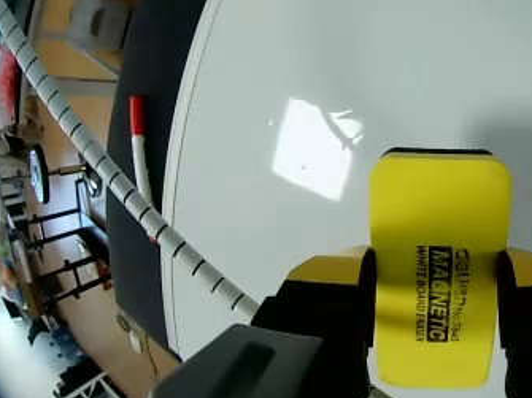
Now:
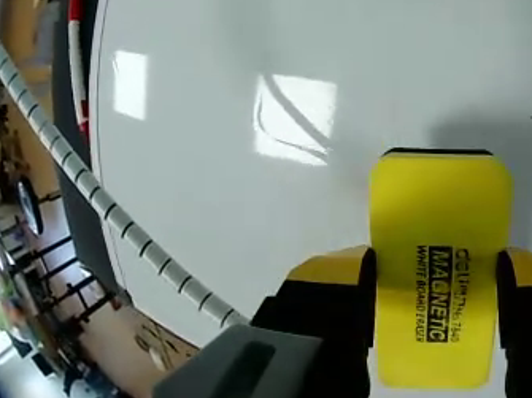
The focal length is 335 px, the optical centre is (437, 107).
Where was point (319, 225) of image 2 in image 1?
hidden
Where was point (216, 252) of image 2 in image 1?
hidden
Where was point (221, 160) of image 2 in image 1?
hidden
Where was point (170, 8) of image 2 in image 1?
[263, 204]
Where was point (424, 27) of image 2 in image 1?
hidden
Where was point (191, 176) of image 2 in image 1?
hidden
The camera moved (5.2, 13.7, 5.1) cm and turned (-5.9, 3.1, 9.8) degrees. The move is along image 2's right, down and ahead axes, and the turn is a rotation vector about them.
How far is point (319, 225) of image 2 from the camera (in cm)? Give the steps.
Match in image 1: hidden, so can't triangulate
Depth by eye ≈ 17.8 cm
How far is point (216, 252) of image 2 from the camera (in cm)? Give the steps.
Match in image 1: hidden, so can't triangulate
Depth by eye ≈ 18.2 cm
